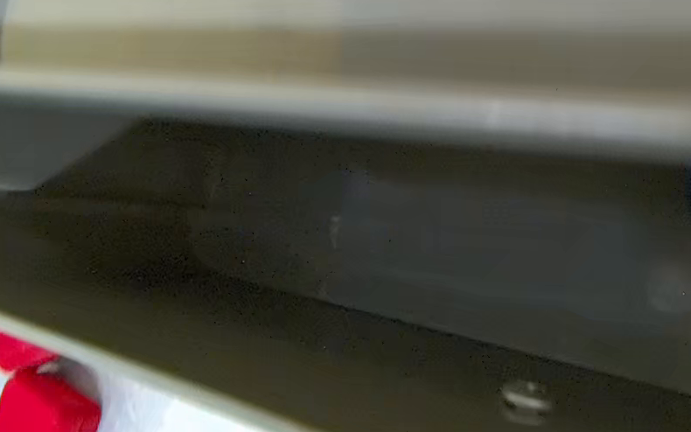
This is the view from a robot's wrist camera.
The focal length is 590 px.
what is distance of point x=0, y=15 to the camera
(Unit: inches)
4.0
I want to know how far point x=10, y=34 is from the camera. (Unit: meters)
0.100
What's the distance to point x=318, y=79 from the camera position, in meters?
0.066
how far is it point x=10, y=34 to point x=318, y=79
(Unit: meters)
0.058
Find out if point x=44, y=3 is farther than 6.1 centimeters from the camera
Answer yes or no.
yes
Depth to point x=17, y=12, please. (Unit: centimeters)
10.0
